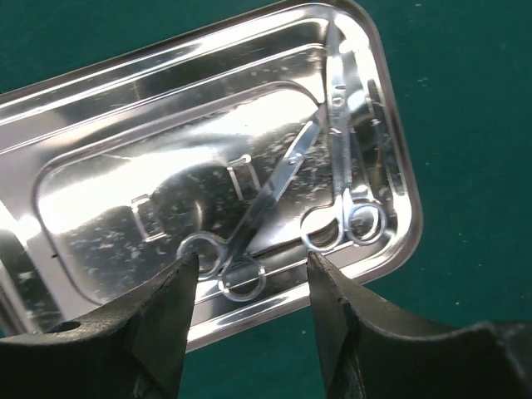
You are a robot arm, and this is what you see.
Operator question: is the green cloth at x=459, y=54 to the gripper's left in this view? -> Nope
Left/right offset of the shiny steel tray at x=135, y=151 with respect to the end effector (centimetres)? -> Laterally, the shiny steel tray at x=135, y=151 lies away from the gripper tips by 6.6 cm to the left.
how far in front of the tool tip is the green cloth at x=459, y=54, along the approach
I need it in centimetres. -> Depth-wise, along the approach, the green cloth at x=459, y=54 lies in front of the fingers by 11.0 cm.
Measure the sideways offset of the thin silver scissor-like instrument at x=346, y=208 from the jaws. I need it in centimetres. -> Centering the tool tip on the thin silver scissor-like instrument at x=346, y=208 calls for a sideways translation of 5.4 cm to the right.
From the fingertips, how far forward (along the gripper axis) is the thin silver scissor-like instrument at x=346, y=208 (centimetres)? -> The along-axis distance from the fingertips to the thin silver scissor-like instrument at x=346, y=208 works out to 4.7 cm.
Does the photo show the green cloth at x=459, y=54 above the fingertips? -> Yep.
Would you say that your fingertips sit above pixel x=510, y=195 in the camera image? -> Nope.
